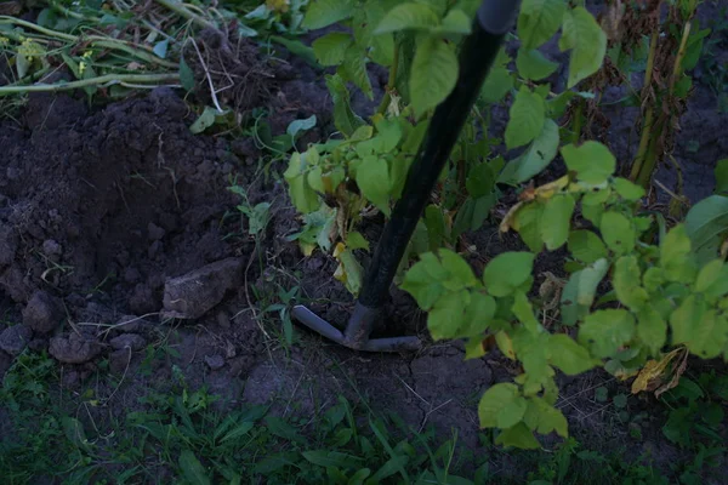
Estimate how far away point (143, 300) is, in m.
2.389
